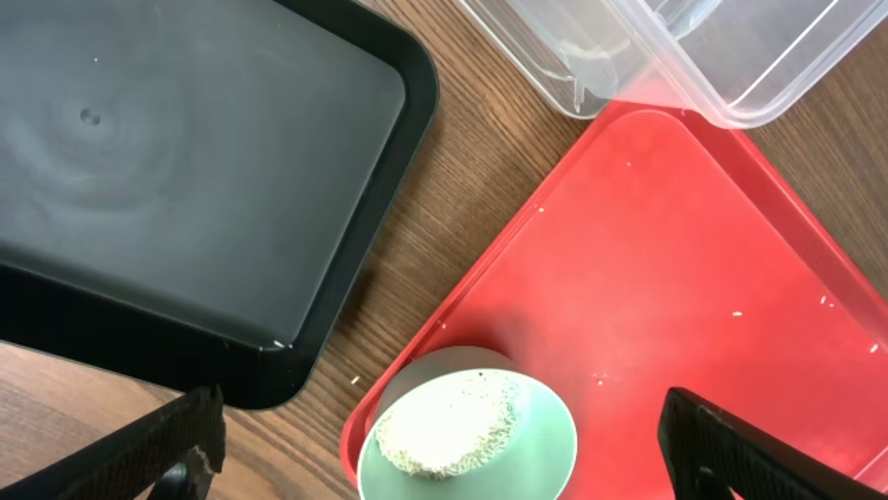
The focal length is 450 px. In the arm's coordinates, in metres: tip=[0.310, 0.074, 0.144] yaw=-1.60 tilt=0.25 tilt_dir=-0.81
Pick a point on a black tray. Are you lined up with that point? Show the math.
Black tray: at (183, 256)
Going straight down, the gripper lands at: (393, 234)
Error right in the picture ≈ -0.105 m
Error up in the picture ≈ -0.007 m
Picture right, in the arm's axes = (cos(yaw), sin(yaw)) = (cos(-1.60), sin(-1.60)) = (-0.029, -1.000)
Picture up, in the arm's axes = (-sin(yaw), cos(yaw)) = (1.000, -0.029)
Move = error right × picture right + error up × picture up = -0.105 × (-0.029, -1.000) + (-0.007) × (1.000, -0.029) = (-0.004, 0.105) m
New position = tip + move = (0.310, 0.074) + (-0.004, 0.105) = (0.306, 0.179) m
Length of the move = √((-0.004)² + 0.105²) = 0.105 m
Lined up (within 0.02 m)? 0.105 ≥ 0.02, so no
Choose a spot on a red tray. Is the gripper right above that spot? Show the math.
Red tray: at (663, 278)
Going straight down, the gripper lands at: (393, 234)
Error right in the picture ≈ 0.166 m
Error up in the picture ≈ -0.032 m
Picture right, in the arm's axes = (cos(yaw), sin(yaw)) = (cos(-1.60), sin(-1.60)) = (-0.029, -1.000)
Picture up, in the arm's axes = (-sin(yaw), cos(yaw)) = (1.000, -0.029)
Move = error right × picture right + error up × picture up = 0.166 × (-0.029, -1.000) + (-0.032) × (1.000, -0.029) = (-0.037, -0.165) m
New position = tip + move = (0.310, 0.074) + (-0.037, -0.165) = (0.273, -0.091) m
Length of the move = √((-0.037)² + (-0.165)²) = 0.169 m
Lined up (within 0.02 m)? 0.169 ≥ 0.02, so no
